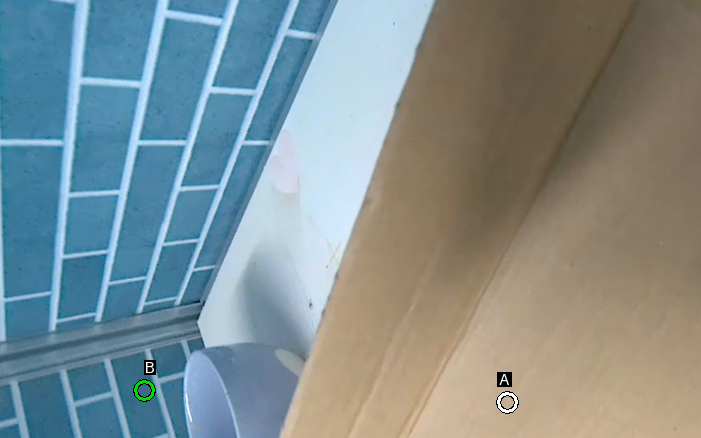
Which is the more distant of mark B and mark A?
Mark B.
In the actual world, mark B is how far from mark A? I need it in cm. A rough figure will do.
Approx. 65 cm.
